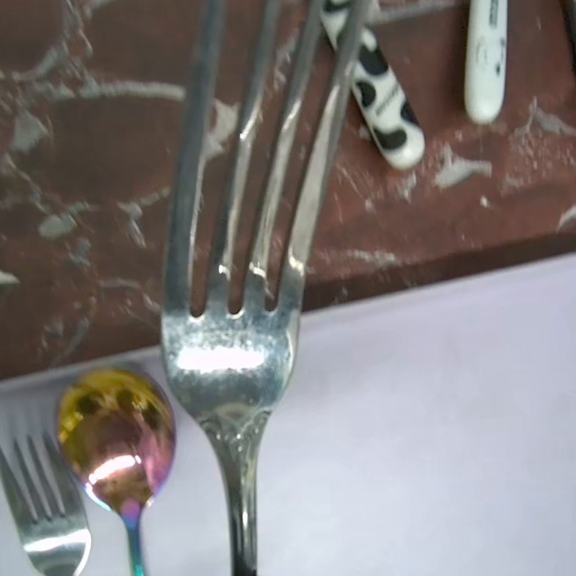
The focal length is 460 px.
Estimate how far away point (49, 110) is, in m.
0.164
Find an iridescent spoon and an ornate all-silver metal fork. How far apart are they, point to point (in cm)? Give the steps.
Iridescent spoon: at (117, 419), depth ≈ 14.8 cm
Ornate all-silver metal fork: at (231, 353), depth ≈ 8.7 cm
Gap in the image plane ≈ 4.4 cm
Depth gap = 14.8 − 8.7 = 6.1 cm
Distance = √(gap in the image plane² + depth gap²) = √(4.4² + 6.1²) = 7.5 cm
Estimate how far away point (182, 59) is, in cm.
16.9
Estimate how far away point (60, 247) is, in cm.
16.7
